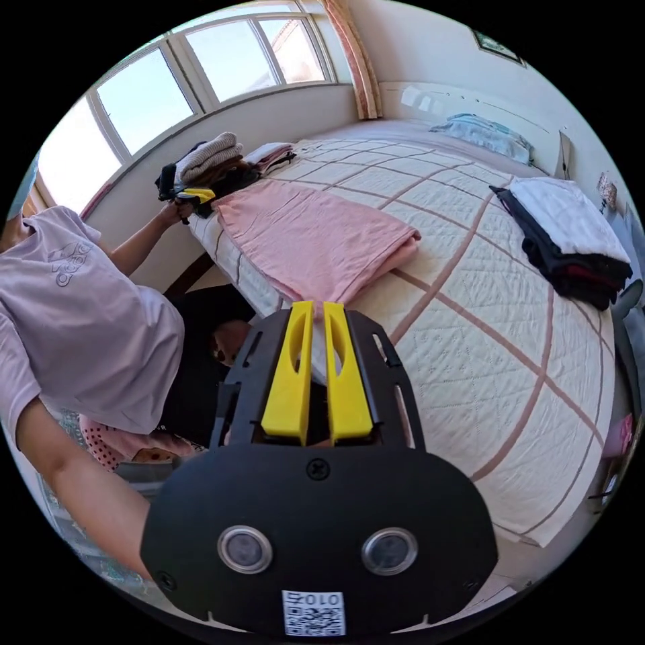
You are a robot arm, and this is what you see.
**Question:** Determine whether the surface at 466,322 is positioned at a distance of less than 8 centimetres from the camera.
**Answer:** No.

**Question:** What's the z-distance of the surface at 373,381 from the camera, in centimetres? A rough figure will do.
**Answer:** 7 centimetres.

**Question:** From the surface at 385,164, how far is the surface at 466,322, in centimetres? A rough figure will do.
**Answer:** 51 centimetres.

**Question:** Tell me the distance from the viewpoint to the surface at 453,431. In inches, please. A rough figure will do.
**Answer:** 5 inches.

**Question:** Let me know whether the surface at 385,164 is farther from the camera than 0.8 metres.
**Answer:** No.

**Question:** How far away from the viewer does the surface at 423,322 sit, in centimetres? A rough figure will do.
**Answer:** 19 centimetres.

